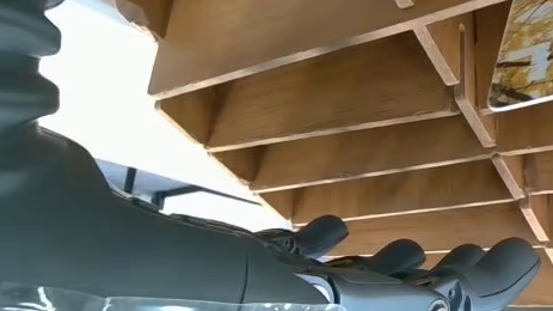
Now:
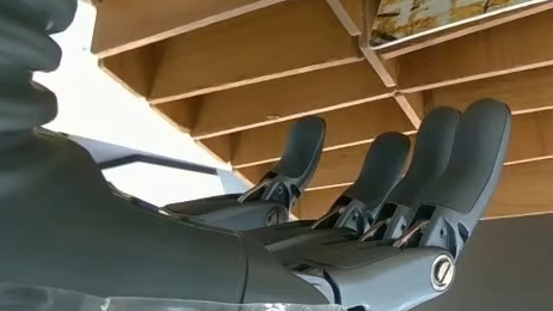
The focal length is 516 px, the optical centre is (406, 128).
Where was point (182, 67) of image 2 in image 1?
[245, 113]
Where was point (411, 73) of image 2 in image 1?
[515, 132]
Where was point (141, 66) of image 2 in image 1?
[201, 110]
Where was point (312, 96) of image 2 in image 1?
[392, 153]
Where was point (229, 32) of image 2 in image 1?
[301, 76]
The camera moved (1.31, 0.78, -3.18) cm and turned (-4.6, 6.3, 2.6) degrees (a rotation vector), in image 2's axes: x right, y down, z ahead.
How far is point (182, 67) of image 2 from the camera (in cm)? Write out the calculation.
In image 1: (245, 113)
Lens distortion: small
With the camera's turn undone = (245, 113) rotated by (4.6, -6.3, -2.6) degrees = (178, 79)
Disparity in y = 79 - 67 = 12 px
Pixels from centre = 79 - 128 = -49 px
Depth = (focal length * move down - pixels from centre * move ahead) / disparity = (516 * 0.78 - (-49) * (-3.18)) / 12 = (402.48 - 155.82) / 12 = 246.66 / 12 = 20.6 cm
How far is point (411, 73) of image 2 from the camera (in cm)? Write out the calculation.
In image 1: (515, 132)
Lens distortion: small
With the camera's turn undone = (515, 132) rotated by (4.6, -6.3, -2.6) degrees = (456, 87)
Disparity in x = 456 - 411 = 45 px
Pixels from centre = 456 - 406 = 50 px
Depth = (focal length * move right - pixels from centre * move ahead) / disparity = (516 * 1.31 - 50 * (-3.18)) / 45 = (675.96 - (-159)) / 45 = 834.96 / 45 = 18.6 cm
